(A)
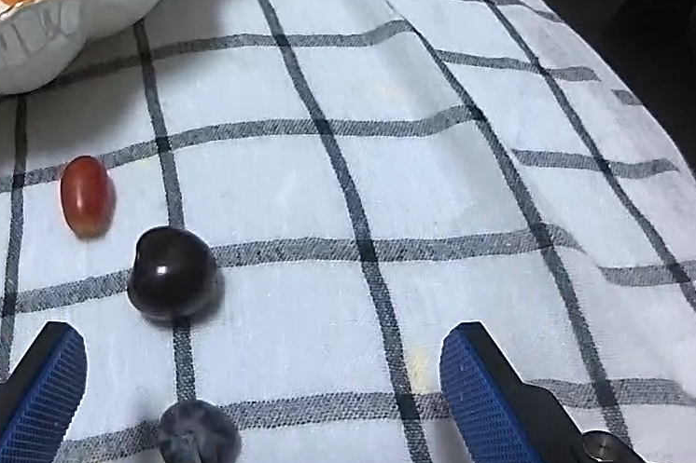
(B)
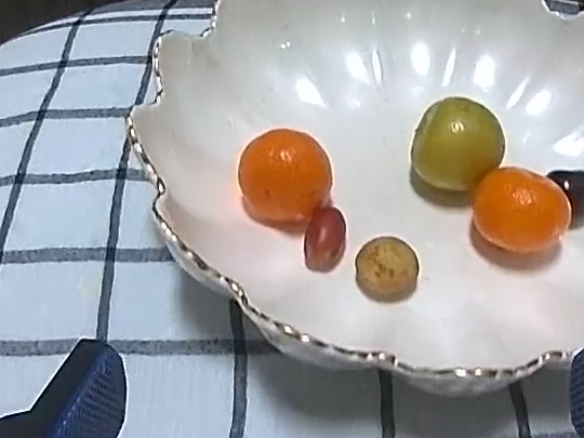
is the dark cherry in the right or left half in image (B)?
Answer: Right
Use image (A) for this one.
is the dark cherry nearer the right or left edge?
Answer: Left
